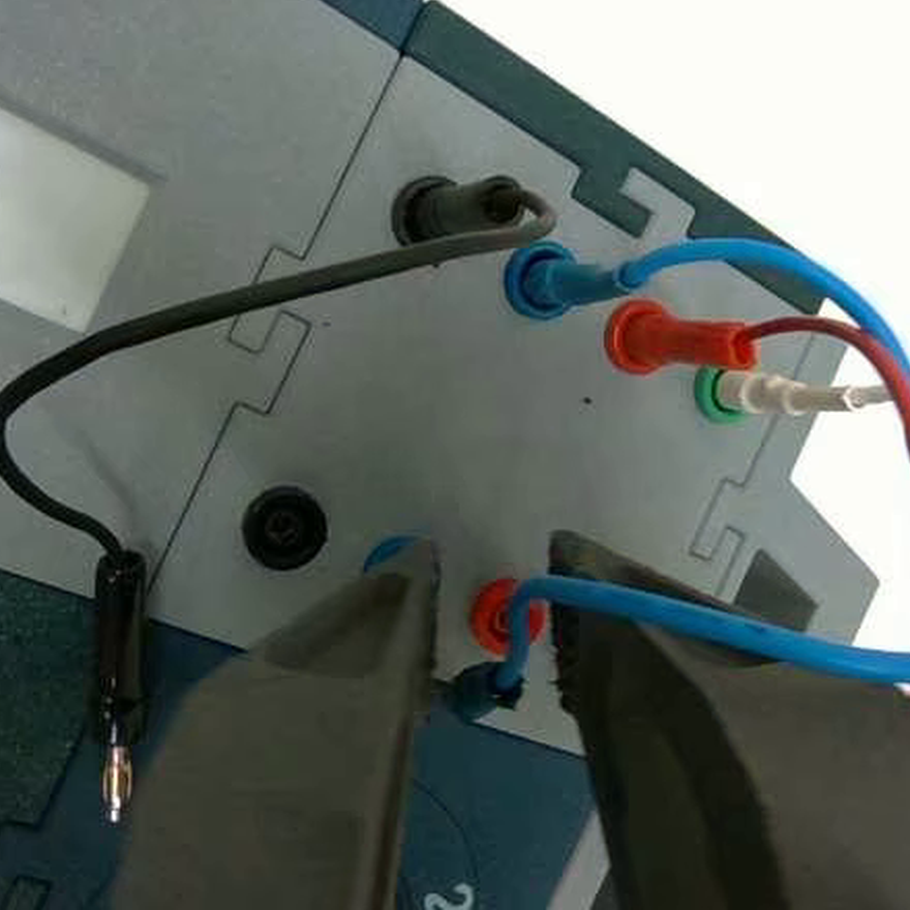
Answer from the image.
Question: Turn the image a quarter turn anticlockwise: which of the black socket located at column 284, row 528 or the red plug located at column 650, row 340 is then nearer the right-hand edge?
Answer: the black socket

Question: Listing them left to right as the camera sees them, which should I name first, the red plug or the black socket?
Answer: the black socket

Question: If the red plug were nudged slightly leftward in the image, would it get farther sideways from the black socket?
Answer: no

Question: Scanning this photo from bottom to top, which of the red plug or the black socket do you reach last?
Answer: the red plug

